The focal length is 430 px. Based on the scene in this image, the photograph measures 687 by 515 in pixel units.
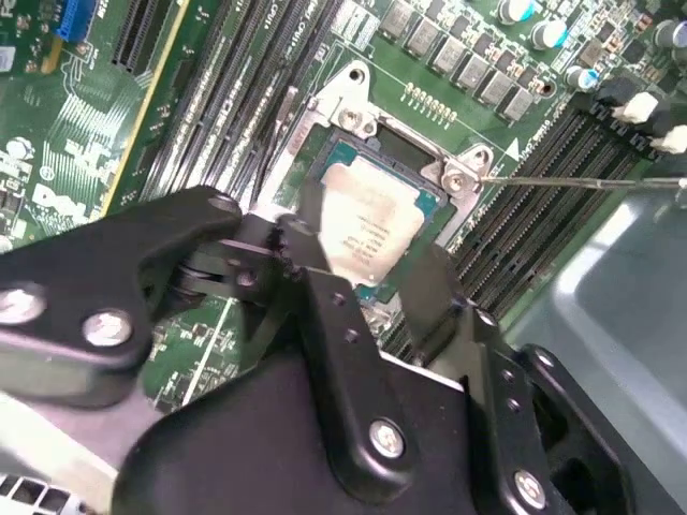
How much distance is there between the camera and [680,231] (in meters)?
0.15

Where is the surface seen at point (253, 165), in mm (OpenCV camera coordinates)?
(-33, -34, 161)

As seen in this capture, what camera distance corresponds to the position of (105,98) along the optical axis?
15.0 centimetres

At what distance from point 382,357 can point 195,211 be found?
0.174ft

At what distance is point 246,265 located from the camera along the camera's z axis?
10.2cm

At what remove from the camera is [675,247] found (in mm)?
152

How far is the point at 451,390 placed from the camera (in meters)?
0.09

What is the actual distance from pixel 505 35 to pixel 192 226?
12.6cm

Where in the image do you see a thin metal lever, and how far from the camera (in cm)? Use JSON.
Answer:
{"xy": [580, 180], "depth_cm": 16.8}

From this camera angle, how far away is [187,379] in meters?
0.21

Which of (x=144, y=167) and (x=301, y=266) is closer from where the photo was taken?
(x=301, y=266)

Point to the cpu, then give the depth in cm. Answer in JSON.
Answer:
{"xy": [367, 220], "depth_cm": 16.6}

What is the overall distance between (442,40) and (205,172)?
97 millimetres

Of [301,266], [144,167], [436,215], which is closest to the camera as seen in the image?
[301,266]

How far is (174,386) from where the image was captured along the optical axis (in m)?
0.21

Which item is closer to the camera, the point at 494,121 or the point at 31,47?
the point at 31,47

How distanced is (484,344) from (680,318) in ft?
0.28

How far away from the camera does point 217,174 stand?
6.35 inches

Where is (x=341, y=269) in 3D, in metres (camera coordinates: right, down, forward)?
(0.000, 0.006, 0.175)
